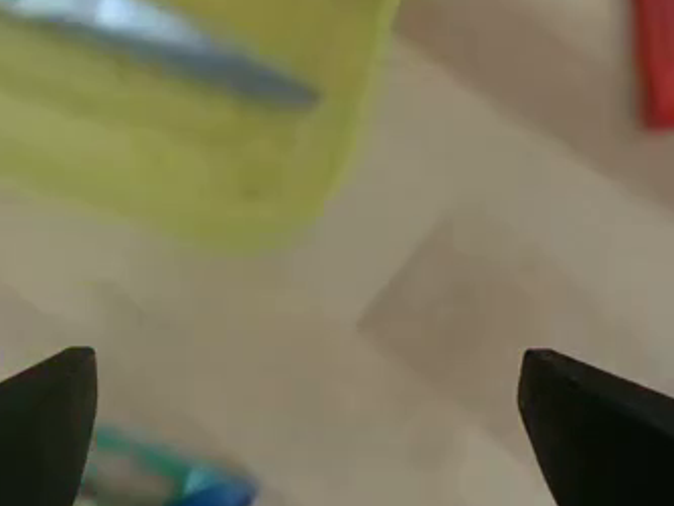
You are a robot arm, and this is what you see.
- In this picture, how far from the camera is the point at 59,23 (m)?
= 0.161
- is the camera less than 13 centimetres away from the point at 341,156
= no
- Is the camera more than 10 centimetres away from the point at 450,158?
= yes
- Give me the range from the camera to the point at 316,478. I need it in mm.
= 180
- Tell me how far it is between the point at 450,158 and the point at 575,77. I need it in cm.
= 4.0
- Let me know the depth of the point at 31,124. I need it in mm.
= 168
